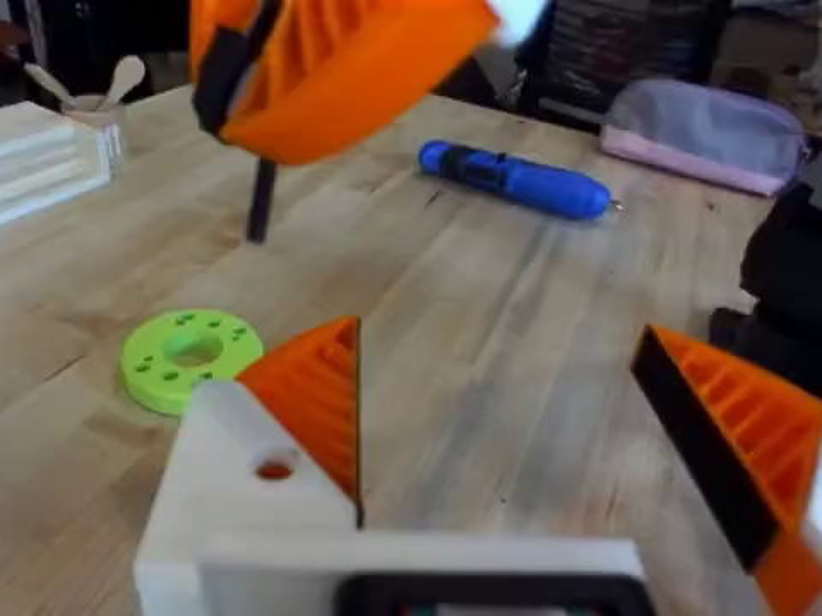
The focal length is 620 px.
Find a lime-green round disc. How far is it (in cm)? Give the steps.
Pixel: (190, 348)
Opposite edges: (129, 391), (236, 317)
Size in the image = √((236 - 129)² + (391 - 317)²) = 130 px
Real size ≈ 8.6 cm
Depth = focal length · real size / size in the image = 620 · 8.6 / 130 = 41.0 cm
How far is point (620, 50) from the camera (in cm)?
165.8
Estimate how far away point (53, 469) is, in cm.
34.1
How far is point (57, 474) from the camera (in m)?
0.34
